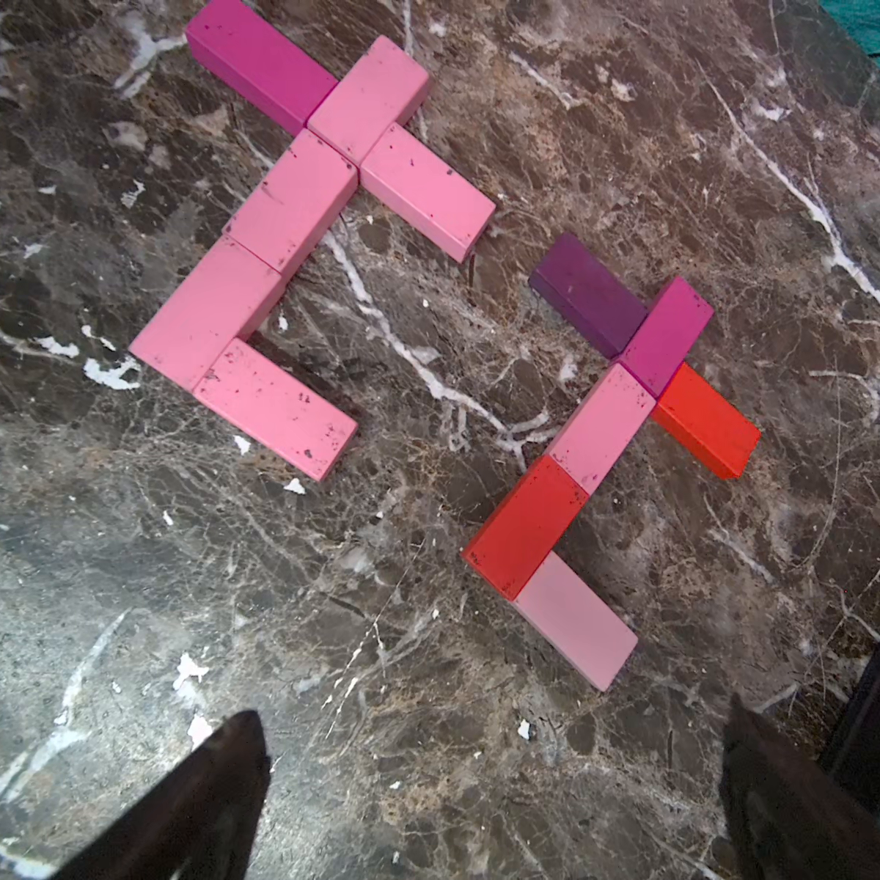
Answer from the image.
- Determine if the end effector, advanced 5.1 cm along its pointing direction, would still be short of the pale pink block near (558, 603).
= Yes
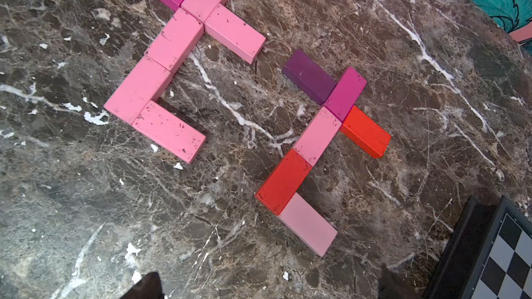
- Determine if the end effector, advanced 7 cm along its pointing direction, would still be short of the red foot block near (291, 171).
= Yes
